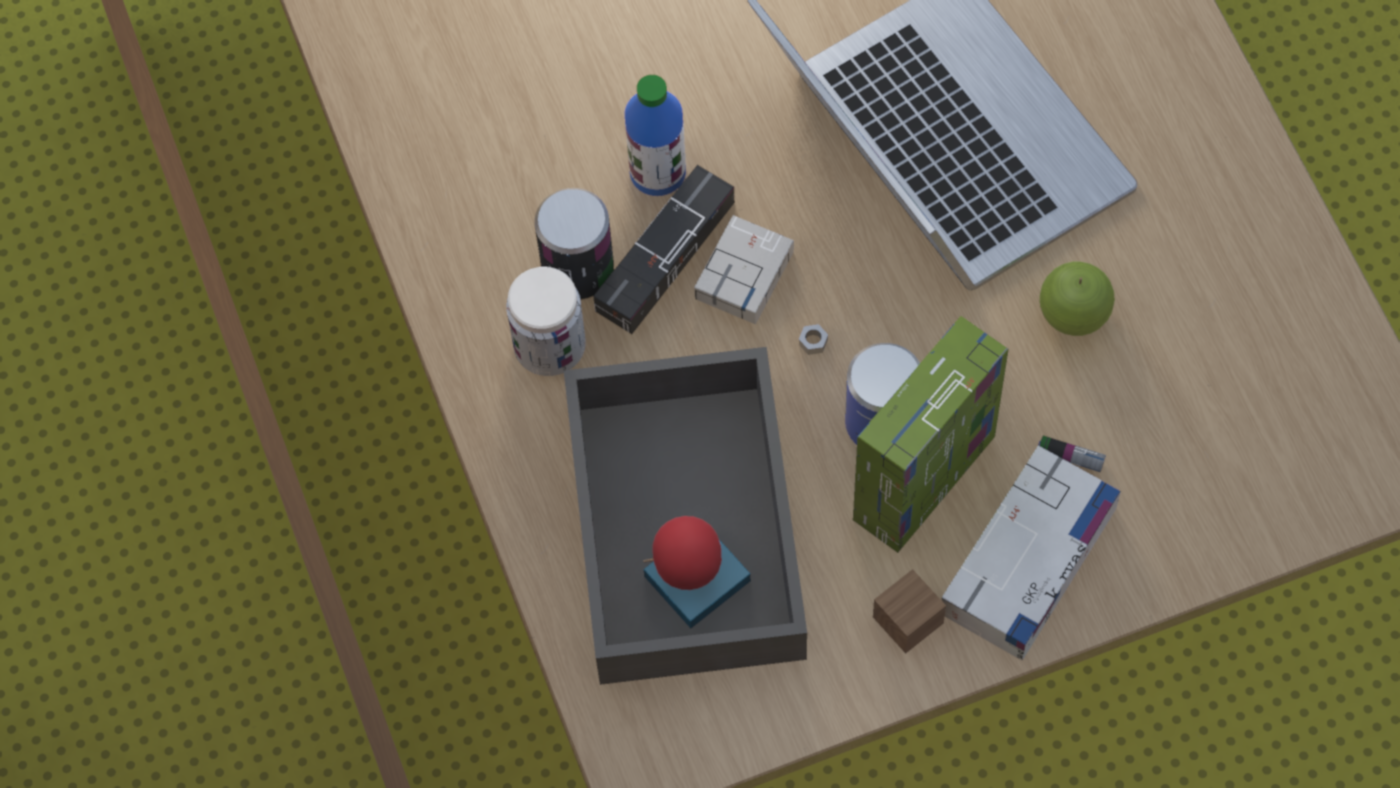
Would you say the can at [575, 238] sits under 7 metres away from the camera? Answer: Yes
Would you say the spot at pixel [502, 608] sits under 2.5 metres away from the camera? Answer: No
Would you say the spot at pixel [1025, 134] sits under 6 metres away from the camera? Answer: Yes
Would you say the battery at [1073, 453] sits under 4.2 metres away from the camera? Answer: Yes
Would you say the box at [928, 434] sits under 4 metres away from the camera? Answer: Yes
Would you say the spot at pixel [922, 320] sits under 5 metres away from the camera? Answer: Yes
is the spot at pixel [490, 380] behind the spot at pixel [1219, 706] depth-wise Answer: No
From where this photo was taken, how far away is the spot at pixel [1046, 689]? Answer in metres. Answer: 3.68 metres
